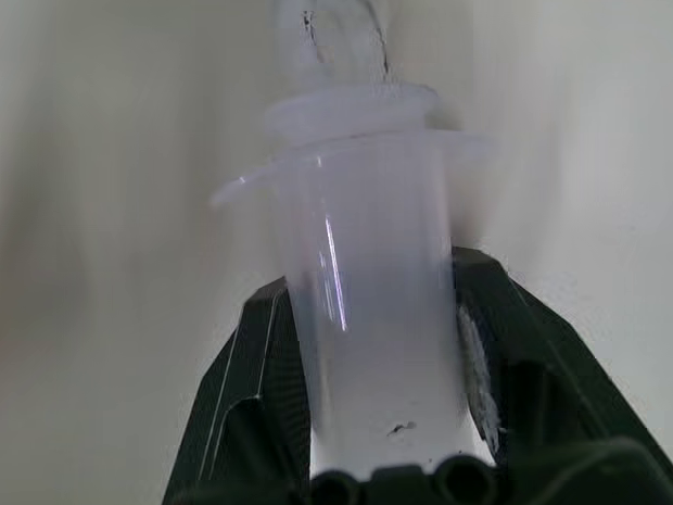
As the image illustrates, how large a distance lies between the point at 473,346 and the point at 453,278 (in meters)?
0.013

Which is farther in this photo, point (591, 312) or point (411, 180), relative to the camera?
point (591, 312)

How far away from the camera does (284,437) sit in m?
0.067

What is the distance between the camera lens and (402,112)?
7.8cm

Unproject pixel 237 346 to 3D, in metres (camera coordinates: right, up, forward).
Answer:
(-0.016, -0.015, 0.068)

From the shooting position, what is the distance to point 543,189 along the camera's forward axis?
0.102 m

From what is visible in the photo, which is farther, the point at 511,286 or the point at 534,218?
the point at 534,218

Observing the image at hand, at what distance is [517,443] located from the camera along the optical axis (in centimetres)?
6.4

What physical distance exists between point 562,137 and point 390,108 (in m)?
0.051

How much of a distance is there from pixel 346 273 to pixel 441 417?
0.032 meters

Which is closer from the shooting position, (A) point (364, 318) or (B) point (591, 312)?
(A) point (364, 318)

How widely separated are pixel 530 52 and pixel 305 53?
0.181 ft

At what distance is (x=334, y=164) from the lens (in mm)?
72

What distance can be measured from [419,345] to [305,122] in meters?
0.045

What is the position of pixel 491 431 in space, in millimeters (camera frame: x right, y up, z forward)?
(25, -28, 68)

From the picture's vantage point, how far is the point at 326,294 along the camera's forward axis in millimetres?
76

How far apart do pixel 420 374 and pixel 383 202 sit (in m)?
0.032

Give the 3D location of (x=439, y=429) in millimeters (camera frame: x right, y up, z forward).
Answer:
(19, -33, 79)

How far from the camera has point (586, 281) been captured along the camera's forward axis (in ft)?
0.342

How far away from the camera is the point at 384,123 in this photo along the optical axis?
77 mm

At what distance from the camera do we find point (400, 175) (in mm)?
73
